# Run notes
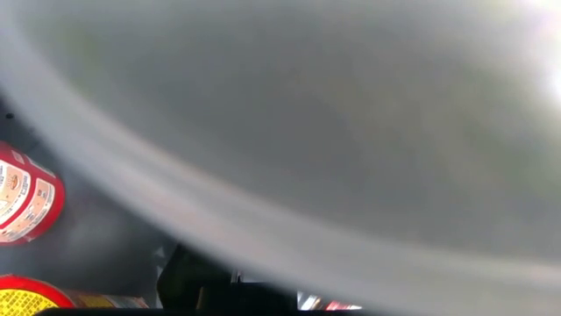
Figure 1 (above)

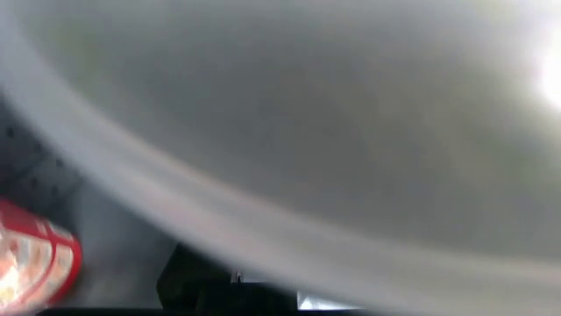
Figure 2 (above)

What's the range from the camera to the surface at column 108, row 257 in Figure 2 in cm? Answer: 24.0 centimetres
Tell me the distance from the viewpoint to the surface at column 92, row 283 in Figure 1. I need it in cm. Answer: 22.0 centimetres
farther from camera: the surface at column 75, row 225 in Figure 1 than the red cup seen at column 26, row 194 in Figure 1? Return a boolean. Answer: true
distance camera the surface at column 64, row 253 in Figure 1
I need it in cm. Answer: 22.4 centimetres
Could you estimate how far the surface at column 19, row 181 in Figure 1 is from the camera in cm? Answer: 19.6 centimetres
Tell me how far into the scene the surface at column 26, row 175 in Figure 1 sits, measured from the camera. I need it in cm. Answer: 20.2 centimetres
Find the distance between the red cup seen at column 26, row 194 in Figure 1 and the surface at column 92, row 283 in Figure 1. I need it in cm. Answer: 8.1 centimetres
